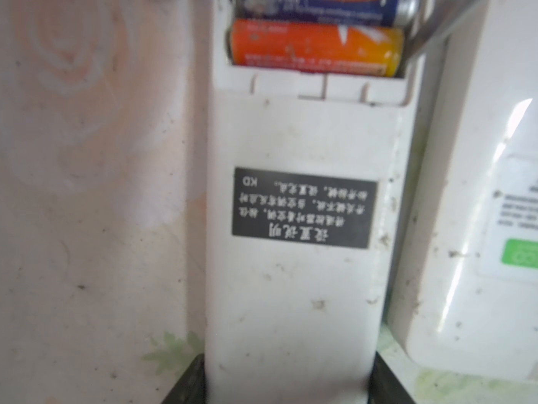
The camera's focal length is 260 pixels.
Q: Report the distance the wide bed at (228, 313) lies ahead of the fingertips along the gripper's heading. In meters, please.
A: I don't see the wide bed anywhere in the frame.
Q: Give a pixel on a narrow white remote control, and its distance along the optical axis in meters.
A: (302, 278), 0.073 m
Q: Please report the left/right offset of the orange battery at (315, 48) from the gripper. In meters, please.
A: About 0.008 m right, I think.
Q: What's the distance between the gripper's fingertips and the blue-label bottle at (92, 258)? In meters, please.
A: I don't see the blue-label bottle anywhere in the frame.
